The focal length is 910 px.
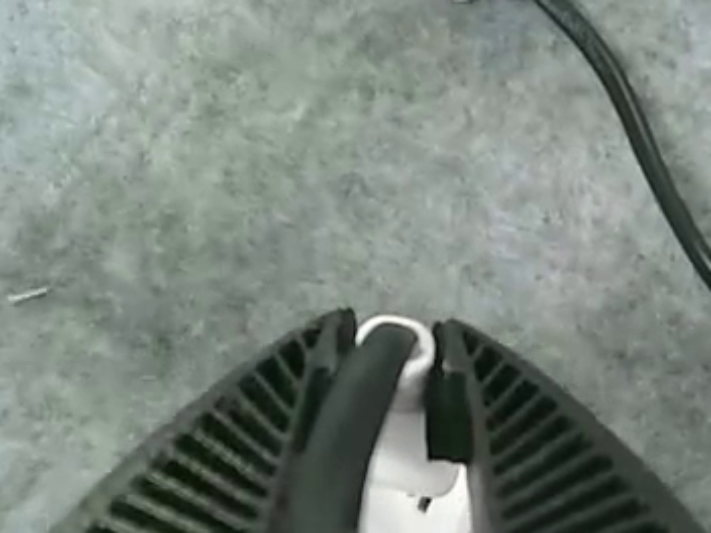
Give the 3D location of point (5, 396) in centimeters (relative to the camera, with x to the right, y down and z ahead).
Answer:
(-8.6, 3.2, 23.8)

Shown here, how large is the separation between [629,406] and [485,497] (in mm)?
103

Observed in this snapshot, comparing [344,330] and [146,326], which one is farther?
[146,326]

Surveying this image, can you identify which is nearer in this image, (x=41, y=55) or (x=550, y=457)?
(x=550, y=457)

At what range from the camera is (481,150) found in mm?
221

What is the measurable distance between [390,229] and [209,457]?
124 millimetres

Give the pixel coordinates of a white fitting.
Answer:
(394,513)

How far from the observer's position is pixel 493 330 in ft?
0.671

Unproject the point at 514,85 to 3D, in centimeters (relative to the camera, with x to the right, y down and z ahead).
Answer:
(4.0, -4.5, 22.5)

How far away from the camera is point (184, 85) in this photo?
259 millimetres

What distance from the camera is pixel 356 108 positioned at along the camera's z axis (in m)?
0.237

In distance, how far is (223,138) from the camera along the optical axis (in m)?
0.248

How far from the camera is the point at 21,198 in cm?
26.2

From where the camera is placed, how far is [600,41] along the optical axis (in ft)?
0.673

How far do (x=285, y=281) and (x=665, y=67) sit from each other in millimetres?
105

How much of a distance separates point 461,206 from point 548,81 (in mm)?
39

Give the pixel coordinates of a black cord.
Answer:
(340, 471)

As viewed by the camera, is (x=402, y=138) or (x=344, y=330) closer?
(x=344, y=330)

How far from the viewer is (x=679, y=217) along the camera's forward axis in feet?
0.629
